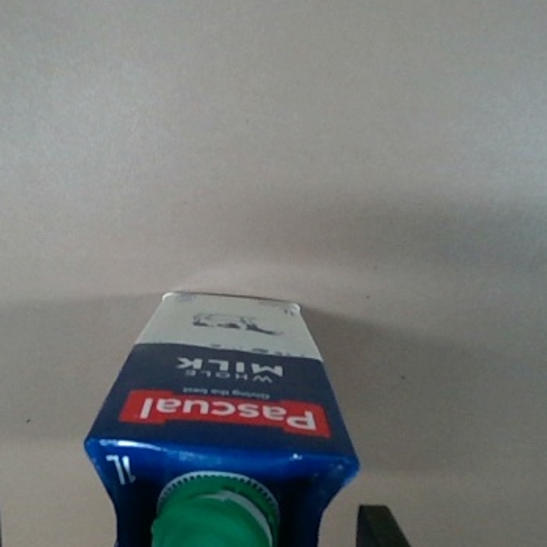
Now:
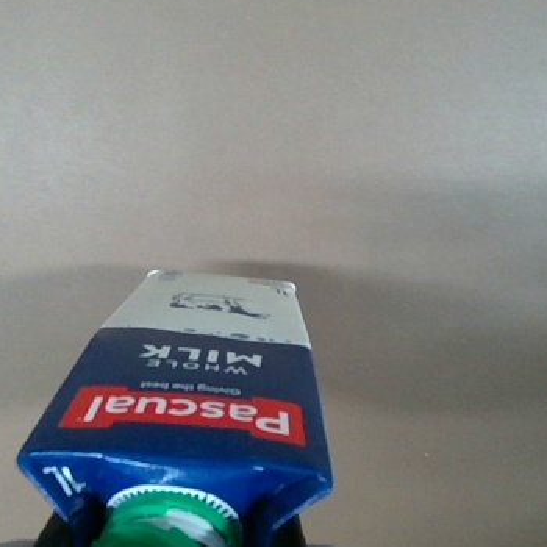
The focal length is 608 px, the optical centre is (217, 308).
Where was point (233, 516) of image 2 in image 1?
moved
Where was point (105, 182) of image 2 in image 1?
[297, 149]
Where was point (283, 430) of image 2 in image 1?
moved
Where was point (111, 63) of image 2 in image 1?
[324, 5]
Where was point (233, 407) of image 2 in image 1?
moved
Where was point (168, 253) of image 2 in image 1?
[360, 243]
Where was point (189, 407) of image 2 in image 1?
moved
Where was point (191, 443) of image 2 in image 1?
moved
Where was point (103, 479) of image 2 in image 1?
moved
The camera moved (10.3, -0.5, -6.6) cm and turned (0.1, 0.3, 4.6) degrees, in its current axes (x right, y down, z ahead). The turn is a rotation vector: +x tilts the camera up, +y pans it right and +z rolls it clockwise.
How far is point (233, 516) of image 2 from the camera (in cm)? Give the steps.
In image 1: it moved, so can't triangulate
Depth by eye ≈ 13.4 cm
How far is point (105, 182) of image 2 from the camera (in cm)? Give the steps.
In image 1: (297, 149)
Lens distortion: small
Without the rotation = (297, 149) rotated by (-0.1, -0.3, -4.6) degrees = (281, 144)
Parallax in x = 281 − 105 = 176 px
Pixels from centre = 281 − 217 = 64 px
Depth = (focal length × move right − pixels from centre × move ahead) / parallax = (608 × 10.3 − 64 × (-6.6)) / 176 = (6262.4 − (-422.4)) / 176 = 6684.8 / 176 = 38.0 cm
